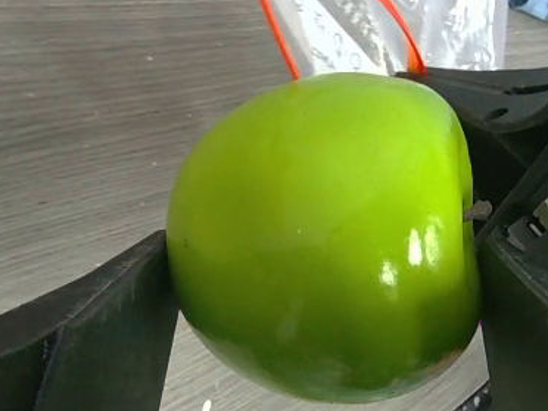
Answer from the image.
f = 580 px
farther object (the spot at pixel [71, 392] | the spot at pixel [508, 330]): The spot at pixel [508, 330]
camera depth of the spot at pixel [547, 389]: 9.1 centimetres
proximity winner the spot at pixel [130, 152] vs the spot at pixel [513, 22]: The spot at pixel [130, 152]
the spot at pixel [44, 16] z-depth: 26.4 centimetres
